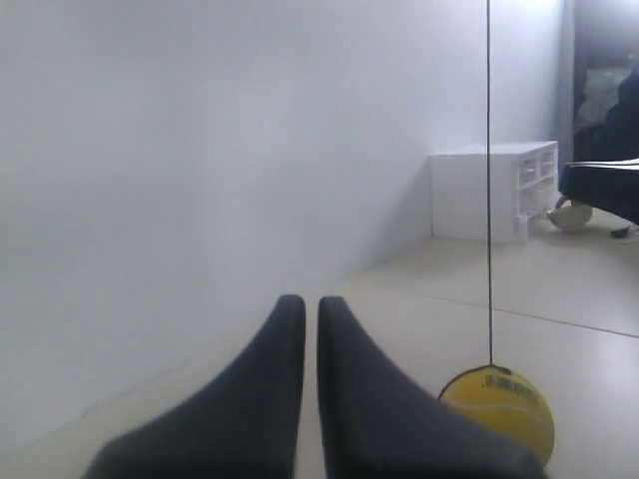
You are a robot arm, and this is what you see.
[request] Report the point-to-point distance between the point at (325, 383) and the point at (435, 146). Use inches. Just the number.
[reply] 47.9
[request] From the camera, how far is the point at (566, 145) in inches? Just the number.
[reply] 76.8
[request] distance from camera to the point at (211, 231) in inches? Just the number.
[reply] 30.1
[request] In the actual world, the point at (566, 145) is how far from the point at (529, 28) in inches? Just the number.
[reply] 22.2
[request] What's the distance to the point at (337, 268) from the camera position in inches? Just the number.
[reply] 40.4
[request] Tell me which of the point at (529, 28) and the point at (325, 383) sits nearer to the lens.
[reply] point at (325, 383)
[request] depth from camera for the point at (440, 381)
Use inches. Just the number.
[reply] 25.8
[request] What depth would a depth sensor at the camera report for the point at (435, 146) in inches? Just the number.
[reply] 49.2
